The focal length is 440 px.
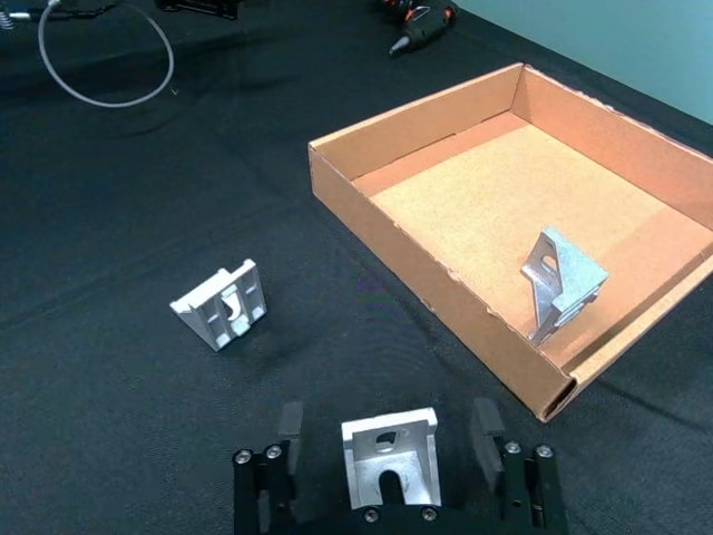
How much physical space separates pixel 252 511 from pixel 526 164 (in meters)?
0.297

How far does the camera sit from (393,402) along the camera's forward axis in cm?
20.7

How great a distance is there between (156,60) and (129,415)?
35.9 centimetres

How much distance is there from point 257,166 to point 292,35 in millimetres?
229

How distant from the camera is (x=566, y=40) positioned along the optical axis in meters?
0.455

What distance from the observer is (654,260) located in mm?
268

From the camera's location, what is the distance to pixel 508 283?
0.830 feet

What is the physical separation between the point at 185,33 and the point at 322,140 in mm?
301

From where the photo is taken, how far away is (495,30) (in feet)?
1.596

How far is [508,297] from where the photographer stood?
246mm

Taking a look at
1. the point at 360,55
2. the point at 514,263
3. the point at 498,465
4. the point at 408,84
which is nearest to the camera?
the point at 498,465

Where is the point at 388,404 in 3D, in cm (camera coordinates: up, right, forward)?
(-6.4, 1.5, 20.7)

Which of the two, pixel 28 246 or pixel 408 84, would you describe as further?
pixel 408 84

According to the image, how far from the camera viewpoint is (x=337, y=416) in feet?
0.665

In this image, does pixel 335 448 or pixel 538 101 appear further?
pixel 538 101

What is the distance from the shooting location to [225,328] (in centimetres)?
21.6

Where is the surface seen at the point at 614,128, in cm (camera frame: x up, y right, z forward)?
(9.9, 18.4, 30.9)
